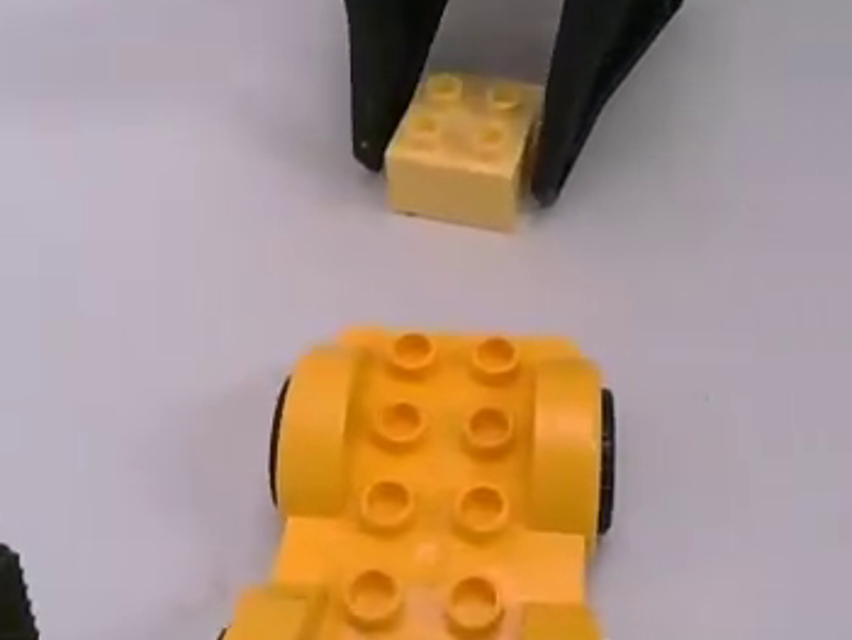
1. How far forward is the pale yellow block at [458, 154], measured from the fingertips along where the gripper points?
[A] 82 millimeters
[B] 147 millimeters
B
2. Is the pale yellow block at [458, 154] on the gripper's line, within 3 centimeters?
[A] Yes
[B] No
A
